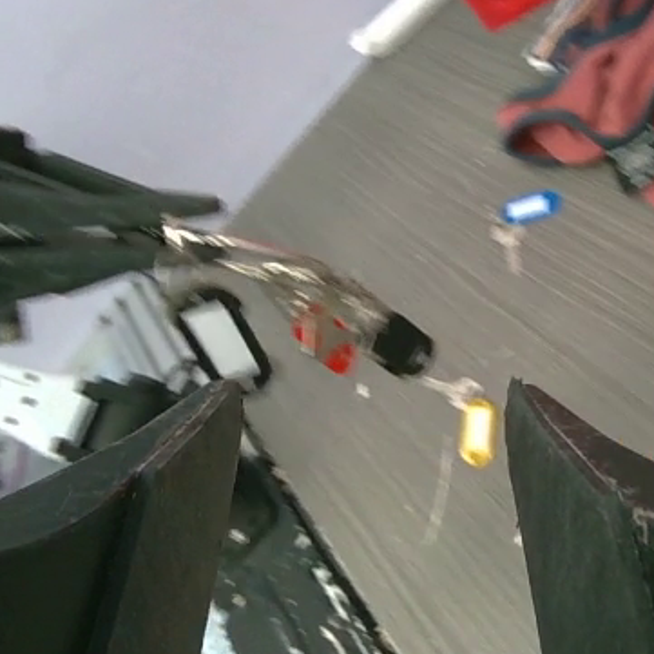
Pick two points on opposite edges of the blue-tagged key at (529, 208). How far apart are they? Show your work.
Physical span ≈ 5.1 cm
Endpoints: (500, 218), (560, 198)
Span in the image = sqrt((560 - 500)^2 + (218 - 198)^2) = 63 px
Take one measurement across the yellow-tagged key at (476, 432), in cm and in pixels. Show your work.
Physical span ≈ 4.8 cm
Endpoints: (475, 466), (479, 399)
Span in the image = sqrt((479 - 475)^2 + (466 - 399)^2) = 67 px
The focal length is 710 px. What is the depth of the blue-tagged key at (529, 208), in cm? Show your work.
Depth = focal length * physical span / span in the image = 710 * 5.1 / 63 = 57.5 cm
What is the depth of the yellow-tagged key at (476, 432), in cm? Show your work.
Depth = focal length * physical span / span in the image = 710 * 4.8 / 67 = 50.9 cm
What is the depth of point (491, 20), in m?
0.506
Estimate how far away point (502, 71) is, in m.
0.672
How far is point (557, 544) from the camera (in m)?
0.107
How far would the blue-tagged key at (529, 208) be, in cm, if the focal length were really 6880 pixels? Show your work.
Depth = focal length * physical span / span in the image = 6880 * 5.1 / 63 = 557.0 cm
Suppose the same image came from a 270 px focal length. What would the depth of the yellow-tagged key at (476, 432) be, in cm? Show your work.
Depth = focal length * physical span / span in the image = 270 * 4.8 / 67 = 19.3 cm
